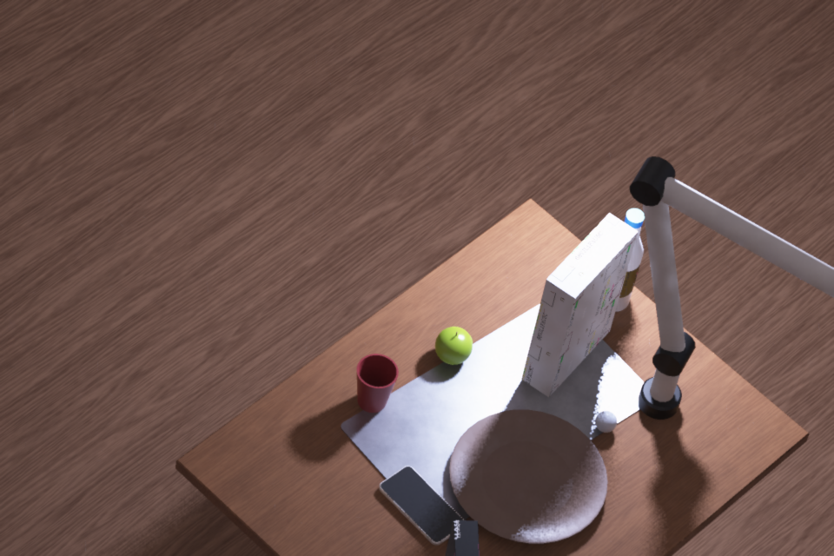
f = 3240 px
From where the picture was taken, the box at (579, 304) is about 5.24 meters away.
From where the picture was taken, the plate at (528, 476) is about 5.32 meters away.
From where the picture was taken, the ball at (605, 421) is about 5.37 meters away.
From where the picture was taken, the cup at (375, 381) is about 5.37 meters away.
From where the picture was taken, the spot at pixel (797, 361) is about 6.29 meters away.
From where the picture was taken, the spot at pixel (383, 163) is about 6.46 meters away.
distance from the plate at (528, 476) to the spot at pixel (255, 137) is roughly 1.39 meters
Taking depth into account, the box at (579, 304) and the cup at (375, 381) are 0.38 meters apart.
